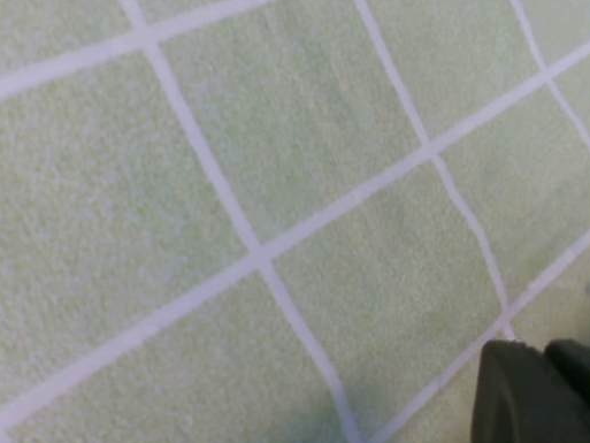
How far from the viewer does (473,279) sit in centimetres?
14.0

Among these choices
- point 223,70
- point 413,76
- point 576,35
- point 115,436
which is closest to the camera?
point 115,436

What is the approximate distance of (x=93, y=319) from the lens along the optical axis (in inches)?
3.77

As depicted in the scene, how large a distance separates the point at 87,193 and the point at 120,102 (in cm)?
1.5

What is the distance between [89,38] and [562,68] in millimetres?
117

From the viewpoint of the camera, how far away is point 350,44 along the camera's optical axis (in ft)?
0.436

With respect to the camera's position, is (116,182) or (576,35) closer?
(116,182)

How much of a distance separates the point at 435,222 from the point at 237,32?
52 mm

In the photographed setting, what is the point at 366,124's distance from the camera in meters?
0.132

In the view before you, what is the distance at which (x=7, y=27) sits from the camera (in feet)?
0.316

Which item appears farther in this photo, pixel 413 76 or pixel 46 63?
pixel 413 76

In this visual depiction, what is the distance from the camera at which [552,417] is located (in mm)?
84

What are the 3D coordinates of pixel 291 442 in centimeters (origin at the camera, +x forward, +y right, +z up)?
(11.0, -0.1, -3.5)

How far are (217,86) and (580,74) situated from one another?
10.3cm

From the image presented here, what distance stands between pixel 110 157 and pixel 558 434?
0.070 meters

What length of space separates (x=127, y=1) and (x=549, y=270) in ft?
0.345

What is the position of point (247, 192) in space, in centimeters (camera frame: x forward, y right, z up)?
(11.4, -0.8, 0.5)

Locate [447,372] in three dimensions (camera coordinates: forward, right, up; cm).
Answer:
(13.3, 2.9, -2.9)

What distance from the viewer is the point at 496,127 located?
0.502 feet

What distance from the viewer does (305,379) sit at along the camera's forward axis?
0.372ft

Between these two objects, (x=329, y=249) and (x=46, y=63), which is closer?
(x=46, y=63)

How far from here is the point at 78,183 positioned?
0.098 meters

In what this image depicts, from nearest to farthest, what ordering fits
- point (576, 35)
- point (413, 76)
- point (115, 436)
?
point (115, 436) → point (413, 76) → point (576, 35)
